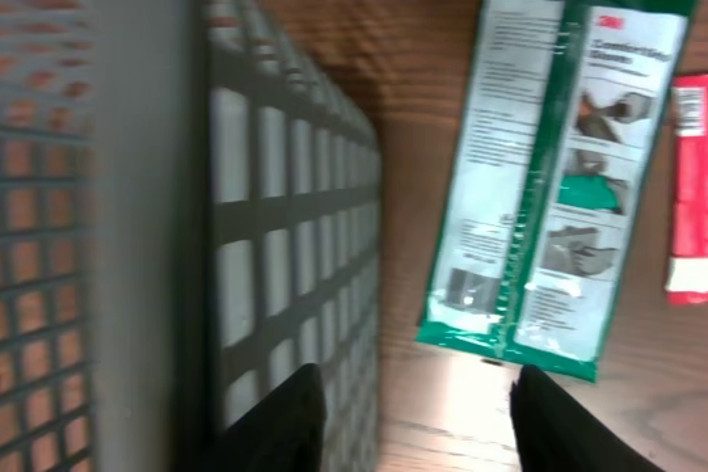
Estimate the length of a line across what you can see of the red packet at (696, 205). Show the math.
Actual size ≈ 15.4 cm
Opposite edges: (693, 301), (701, 74)
Size in the image = √((701 - 693)² + (301 - 74)²) = 227 px
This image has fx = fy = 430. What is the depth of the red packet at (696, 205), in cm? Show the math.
Distance from the camera = focal length × actual size / size in the image = 430 × 15.4 / 227 = 29.2 cm
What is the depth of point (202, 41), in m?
0.083
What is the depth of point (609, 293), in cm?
30.3
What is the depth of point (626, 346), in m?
0.319
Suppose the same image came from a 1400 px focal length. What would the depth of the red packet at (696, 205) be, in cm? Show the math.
Distance from the camera = focal length × actual size / size in the image = 1400 × 15.4 / 227 = 95.0 cm
